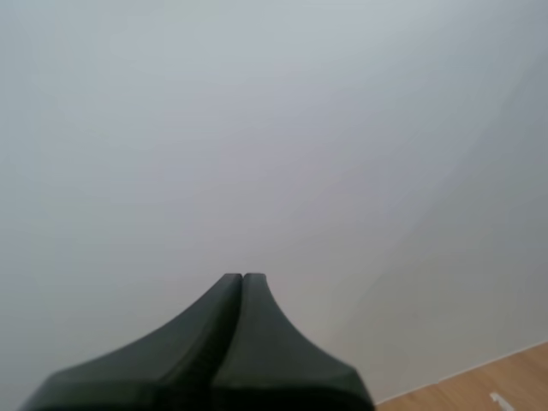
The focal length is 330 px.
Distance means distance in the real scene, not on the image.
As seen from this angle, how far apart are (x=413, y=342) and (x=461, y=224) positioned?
0.700ft

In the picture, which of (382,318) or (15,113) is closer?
(15,113)

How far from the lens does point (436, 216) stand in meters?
0.522

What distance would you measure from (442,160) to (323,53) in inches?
9.48

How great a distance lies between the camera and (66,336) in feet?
1.633

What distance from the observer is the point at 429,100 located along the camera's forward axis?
488 millimetres

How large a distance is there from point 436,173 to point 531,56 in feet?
0.726

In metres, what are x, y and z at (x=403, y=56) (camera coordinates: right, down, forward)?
(0.176, -0.212, 0.472)

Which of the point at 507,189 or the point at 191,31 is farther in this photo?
the point at 507,189

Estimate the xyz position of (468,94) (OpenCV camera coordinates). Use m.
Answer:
(0.282, -0.165, 0.493)

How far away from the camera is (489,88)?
495mm

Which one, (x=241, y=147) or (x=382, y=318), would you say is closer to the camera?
(x=241, y=147)

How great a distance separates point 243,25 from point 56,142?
0.982 ft

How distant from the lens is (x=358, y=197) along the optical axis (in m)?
0.504

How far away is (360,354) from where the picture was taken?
1.811 ft

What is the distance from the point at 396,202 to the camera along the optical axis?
0.512 meters

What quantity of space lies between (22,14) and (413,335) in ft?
2.387

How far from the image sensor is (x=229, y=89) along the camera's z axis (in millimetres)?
458

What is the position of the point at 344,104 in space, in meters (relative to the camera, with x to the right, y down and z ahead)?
(0.092, -0.144, 0.477)

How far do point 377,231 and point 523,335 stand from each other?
1.111 feet

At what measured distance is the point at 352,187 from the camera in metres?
0.501
